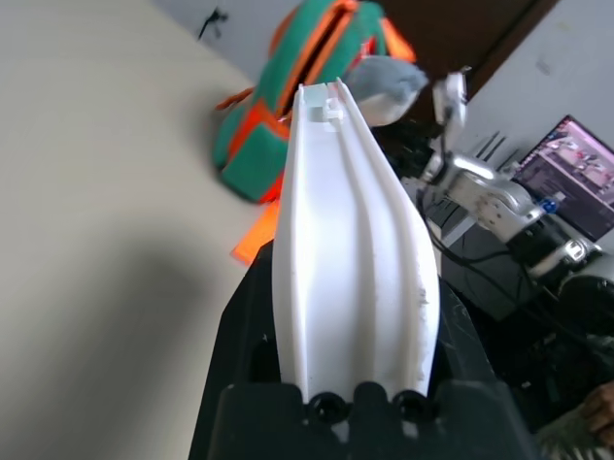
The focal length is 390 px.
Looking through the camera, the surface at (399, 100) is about 363 millimetres away.
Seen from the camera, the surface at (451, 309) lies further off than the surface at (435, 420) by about 26 millimetres.
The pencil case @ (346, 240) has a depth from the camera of 86 millimetres.
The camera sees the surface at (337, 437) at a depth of 59 millimetres.
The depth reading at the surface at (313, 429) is 60 millimetres.
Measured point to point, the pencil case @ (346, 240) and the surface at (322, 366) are 27 millimetres apart.
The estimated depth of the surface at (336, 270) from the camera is 82 millimetres.
